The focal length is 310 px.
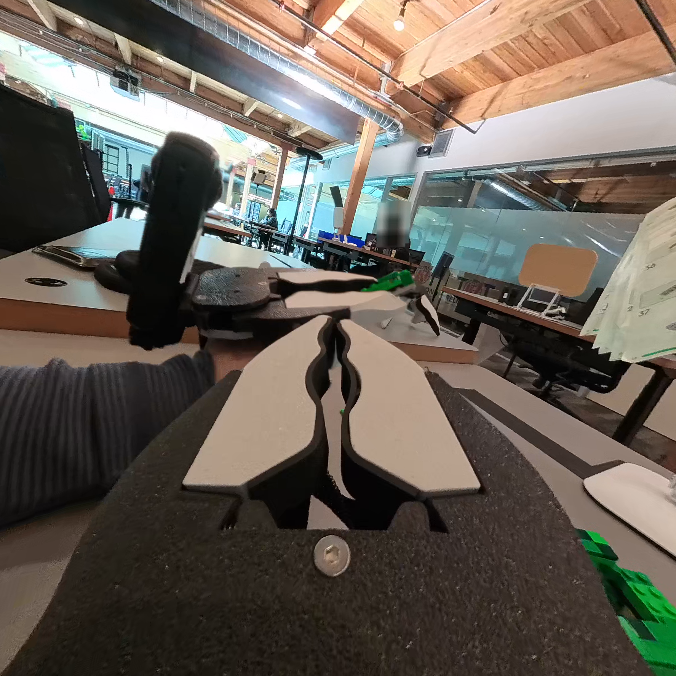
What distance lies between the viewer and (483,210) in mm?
4585

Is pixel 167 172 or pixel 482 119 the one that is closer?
pixel 167 172

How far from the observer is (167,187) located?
0.500ft

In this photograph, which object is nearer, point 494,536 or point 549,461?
point 494,536

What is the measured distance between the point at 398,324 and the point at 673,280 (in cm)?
41.6

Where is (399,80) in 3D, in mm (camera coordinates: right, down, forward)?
(851, -3543, 4311)

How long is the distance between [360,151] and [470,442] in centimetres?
583.8

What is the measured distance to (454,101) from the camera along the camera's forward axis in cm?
505.8

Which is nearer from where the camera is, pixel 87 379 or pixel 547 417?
pixel 87 379

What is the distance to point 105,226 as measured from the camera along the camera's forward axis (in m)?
0.863

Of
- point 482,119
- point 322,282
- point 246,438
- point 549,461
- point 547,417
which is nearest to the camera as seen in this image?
point 246,438

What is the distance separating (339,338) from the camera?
116mm

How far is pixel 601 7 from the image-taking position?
9.502 ft

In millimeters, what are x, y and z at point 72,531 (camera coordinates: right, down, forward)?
(-126, 92, 143)

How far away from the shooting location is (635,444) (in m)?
2.310

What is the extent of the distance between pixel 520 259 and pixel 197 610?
4.784m

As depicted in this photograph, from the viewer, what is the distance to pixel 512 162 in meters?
4.185

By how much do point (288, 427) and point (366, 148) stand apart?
5.814 m

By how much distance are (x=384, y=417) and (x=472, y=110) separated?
6144 millimetres

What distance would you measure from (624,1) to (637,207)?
175.2cm

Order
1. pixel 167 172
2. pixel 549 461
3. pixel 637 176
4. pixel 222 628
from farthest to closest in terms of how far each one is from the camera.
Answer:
1. pixel 637 176
2. pixel 549 461
3. pixel 167 172
4. pixel 222 628

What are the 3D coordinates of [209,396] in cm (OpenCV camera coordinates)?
(-3.6, 1.6, 8.4)

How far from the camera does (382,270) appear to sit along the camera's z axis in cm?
342.8
